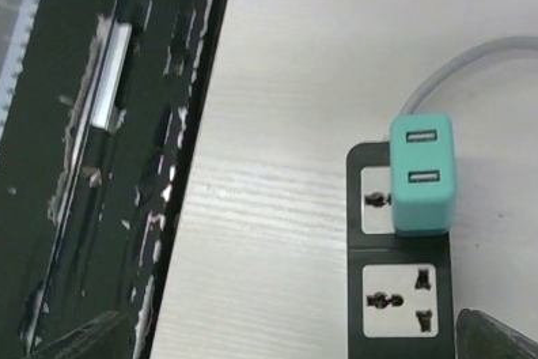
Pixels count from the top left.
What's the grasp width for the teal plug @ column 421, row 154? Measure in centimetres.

2.5 centimetres

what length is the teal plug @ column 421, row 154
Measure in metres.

0.053 metres

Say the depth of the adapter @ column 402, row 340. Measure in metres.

0.268 metres

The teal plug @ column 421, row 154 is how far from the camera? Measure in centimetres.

23.9 centimetres

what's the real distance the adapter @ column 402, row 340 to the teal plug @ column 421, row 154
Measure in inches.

3.4 inches

